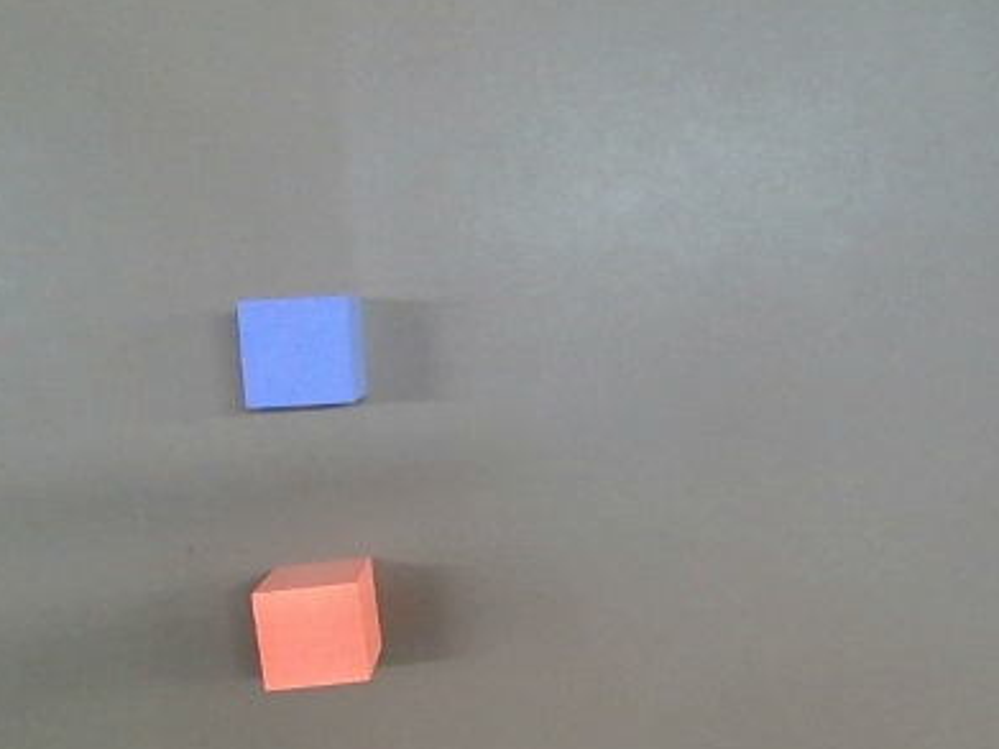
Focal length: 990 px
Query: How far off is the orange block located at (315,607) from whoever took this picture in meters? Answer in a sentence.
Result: The distance from the camera to the orange block located at (315,607) is 0.577m.
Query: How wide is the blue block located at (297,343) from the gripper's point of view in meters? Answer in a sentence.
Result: The breadth of the blue block located at (297,343) is about 0.067m.
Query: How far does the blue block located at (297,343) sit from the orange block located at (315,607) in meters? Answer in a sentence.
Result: The direct distance between the orange block located at (315,607) and the blue block located at (297,343) works out to 0.153m.
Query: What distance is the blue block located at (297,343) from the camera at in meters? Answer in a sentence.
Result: From the lens, the blue block located at (297,343) is about 0.554m away.
